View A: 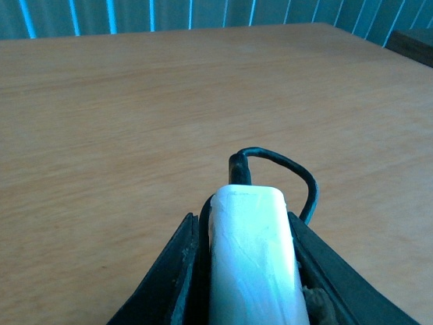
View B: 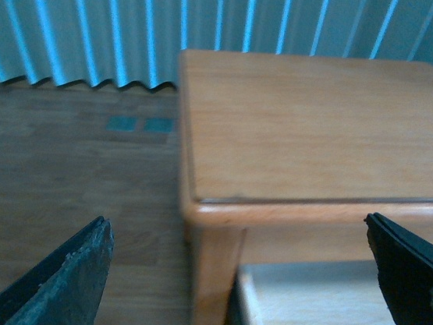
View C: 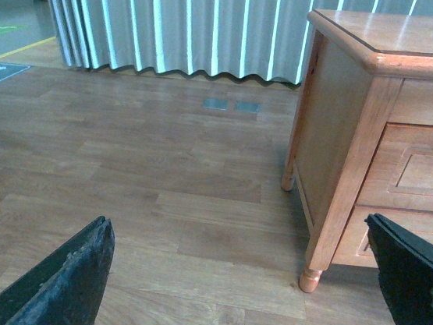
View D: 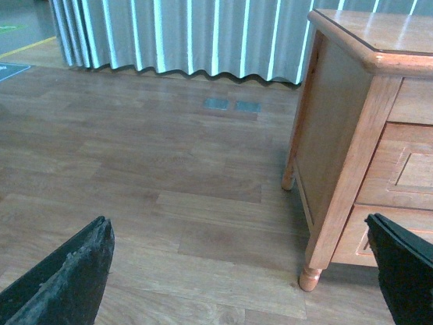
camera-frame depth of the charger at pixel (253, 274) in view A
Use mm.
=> 69 mm
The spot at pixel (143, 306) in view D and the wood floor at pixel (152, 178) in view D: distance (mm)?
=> 470 mm
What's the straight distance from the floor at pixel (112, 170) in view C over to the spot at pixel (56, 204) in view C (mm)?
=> 223 mm
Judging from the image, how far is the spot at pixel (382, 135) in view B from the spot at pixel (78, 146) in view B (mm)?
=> 1143 mm
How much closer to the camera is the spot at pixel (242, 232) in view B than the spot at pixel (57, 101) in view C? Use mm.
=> 1264 mm
